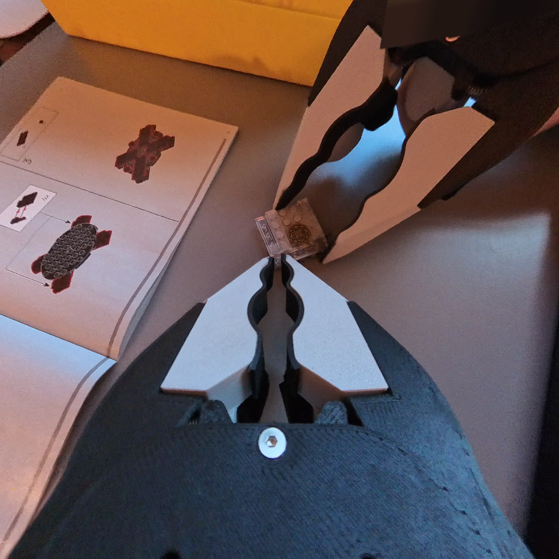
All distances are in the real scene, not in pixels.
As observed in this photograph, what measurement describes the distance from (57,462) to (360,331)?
0.585 ft

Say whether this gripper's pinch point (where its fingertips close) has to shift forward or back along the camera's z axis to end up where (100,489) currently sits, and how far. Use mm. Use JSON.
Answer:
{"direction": "back", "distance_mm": 109}

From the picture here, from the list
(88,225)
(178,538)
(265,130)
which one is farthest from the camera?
(265,130)

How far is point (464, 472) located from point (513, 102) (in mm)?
132

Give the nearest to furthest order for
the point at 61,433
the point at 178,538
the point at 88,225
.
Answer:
1. the point at 178,538
2. the point at 61,433
3. the point at 88,225

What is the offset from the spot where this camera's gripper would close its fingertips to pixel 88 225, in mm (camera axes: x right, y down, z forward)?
(-138, -25, 17)

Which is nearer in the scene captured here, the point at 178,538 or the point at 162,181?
the point at 178,538

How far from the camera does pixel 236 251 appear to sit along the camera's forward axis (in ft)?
0.551

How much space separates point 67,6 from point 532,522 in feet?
1.598

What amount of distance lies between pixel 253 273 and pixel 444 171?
4.02 inches

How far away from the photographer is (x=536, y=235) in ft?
0.564

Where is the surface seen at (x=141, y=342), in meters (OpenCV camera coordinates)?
(-0.088, 0.040, 0.150)

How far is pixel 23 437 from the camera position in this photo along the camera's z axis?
0.127 m

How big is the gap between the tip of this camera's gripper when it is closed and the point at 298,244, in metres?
0.019

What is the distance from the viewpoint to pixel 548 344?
150 mm

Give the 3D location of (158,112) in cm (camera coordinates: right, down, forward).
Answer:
(-10.5, -14.5, 20.3)

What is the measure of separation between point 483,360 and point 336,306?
4.93 inches

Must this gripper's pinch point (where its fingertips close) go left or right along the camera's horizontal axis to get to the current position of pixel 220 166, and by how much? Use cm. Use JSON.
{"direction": "left", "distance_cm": 4.7}

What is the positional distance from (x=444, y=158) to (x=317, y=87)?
0.249 ft

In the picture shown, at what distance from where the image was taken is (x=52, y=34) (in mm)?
232

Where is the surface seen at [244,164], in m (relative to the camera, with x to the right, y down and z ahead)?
(-0.028, -0.093, 0.190)

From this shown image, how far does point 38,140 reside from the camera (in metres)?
0.192

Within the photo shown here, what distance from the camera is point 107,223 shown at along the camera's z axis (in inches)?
6.72

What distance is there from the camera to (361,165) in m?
0.190

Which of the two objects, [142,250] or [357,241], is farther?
[142,250]

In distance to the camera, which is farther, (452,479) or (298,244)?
(298,244)

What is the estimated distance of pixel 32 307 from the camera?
0.151m
